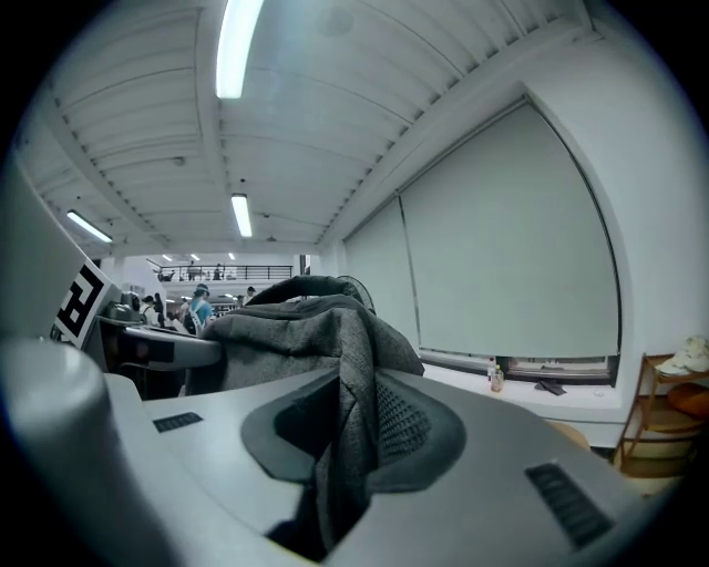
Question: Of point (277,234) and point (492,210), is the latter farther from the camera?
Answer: no

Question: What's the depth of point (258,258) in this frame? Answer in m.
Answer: 5.74 metres

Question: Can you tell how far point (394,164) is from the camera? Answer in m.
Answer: 2.00 metres

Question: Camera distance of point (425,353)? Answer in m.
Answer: 2.04 metres

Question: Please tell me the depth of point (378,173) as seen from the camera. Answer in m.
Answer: 2.35 metres

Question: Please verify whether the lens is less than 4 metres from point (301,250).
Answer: no

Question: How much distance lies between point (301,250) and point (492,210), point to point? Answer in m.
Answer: 4.65 metres

